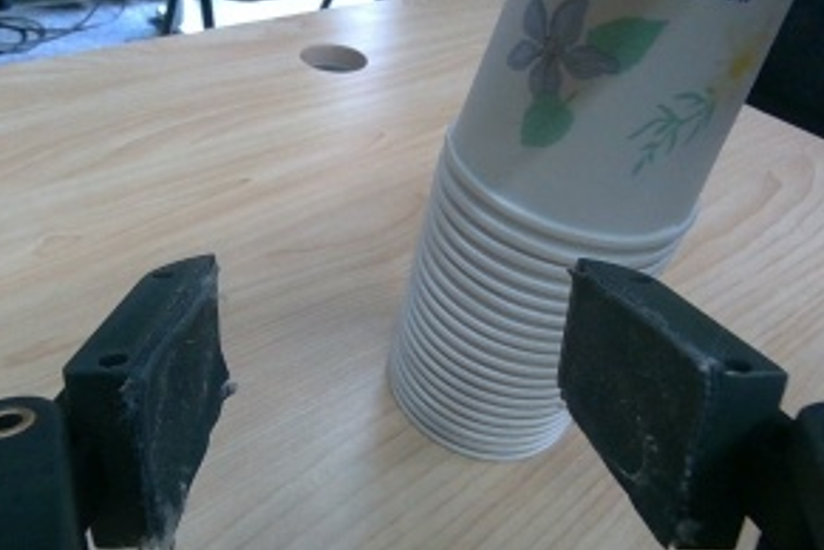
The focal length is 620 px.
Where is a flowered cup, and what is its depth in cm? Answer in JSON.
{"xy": [638, 21], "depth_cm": 12.3}
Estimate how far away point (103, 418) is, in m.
0.07
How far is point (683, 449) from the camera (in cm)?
7.4
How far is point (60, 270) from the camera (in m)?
0.27
